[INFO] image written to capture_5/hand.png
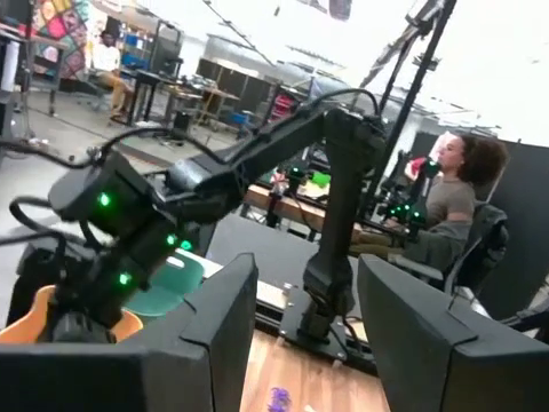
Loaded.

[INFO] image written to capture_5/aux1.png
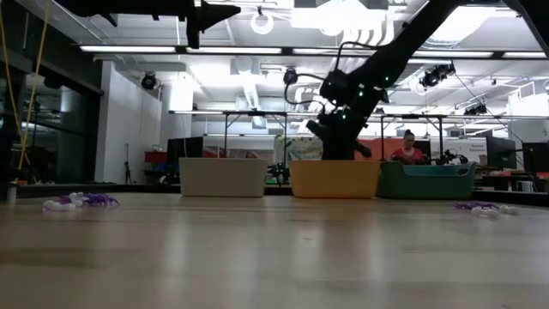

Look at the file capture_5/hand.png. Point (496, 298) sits 10.6 feet from the camera.
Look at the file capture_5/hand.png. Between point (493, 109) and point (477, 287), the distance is 10.6 feet.
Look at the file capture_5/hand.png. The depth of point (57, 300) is 1.2 feet.
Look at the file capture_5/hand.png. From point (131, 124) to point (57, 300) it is 18.8 feet.
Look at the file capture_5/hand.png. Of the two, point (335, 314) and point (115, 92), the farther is point (115, 92).
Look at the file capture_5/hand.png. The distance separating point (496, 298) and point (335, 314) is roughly 10.7 feet.
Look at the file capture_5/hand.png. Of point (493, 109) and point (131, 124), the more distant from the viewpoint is point (131, 124).
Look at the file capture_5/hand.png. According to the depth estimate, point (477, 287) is 6.8 feet from the camera.
